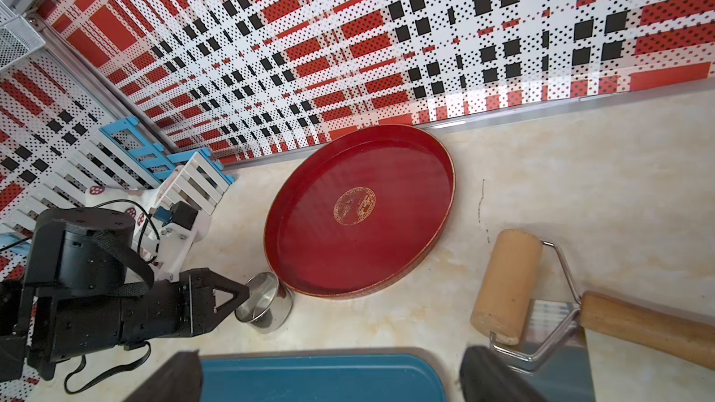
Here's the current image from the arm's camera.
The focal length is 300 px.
**If this photo were flipped top to bottom, would the rolling pin appear to the right or left of the cylindrical wooden roller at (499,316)?**
Right.

**Is more or less of the cylindrical wooden roller found on the photo's left half than on its right half?**
Less.

**To reach the rolling pin from the image centre, should the gripper move towards or away from the image's right edge?**
Towards.

